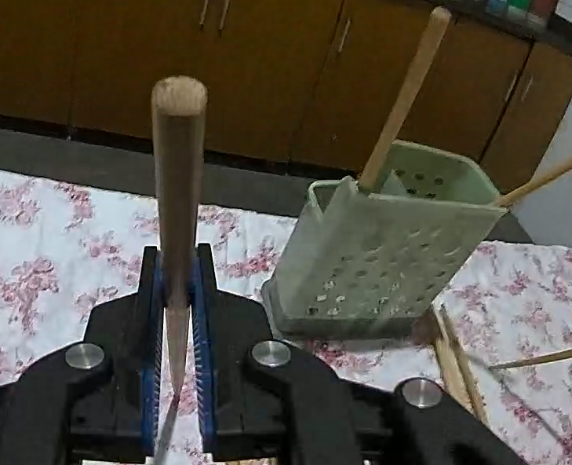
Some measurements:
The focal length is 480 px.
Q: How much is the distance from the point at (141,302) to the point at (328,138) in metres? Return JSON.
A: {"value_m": 1.60}
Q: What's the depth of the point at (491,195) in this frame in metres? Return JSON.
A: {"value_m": 0.32}
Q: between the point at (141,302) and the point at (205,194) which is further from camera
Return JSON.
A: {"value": "point at (205,194)"}
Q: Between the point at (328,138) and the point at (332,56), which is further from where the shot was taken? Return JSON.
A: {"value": "point at (328,138)"}
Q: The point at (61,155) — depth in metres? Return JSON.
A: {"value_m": 1.38}
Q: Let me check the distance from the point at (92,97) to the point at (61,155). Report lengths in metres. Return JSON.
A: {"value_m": 0.21}
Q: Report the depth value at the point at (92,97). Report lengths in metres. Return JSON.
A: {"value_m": 1.35}
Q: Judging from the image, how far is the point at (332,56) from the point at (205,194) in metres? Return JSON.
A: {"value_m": 0.58}
